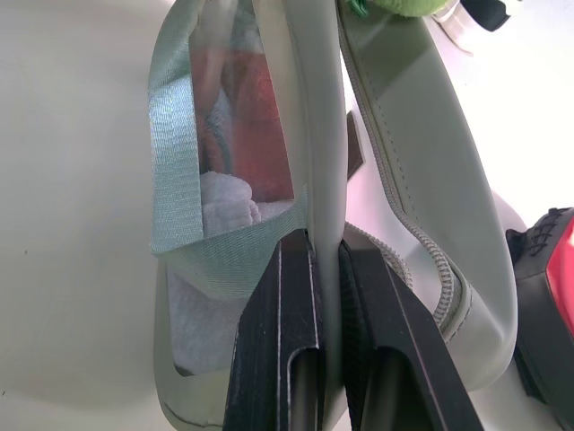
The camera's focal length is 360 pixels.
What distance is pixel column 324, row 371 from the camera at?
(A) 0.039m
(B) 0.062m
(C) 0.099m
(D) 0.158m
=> (B) 0.062m
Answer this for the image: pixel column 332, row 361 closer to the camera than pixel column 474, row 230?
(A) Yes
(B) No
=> (A) Yes
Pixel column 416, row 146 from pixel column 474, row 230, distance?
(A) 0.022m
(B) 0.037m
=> (B) 0.037m
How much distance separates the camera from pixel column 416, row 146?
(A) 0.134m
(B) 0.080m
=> (A) 0.134m
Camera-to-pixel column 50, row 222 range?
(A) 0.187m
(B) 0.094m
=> (A) 0.187m
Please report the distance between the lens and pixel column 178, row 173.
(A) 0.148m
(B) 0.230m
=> (A) 0.148m
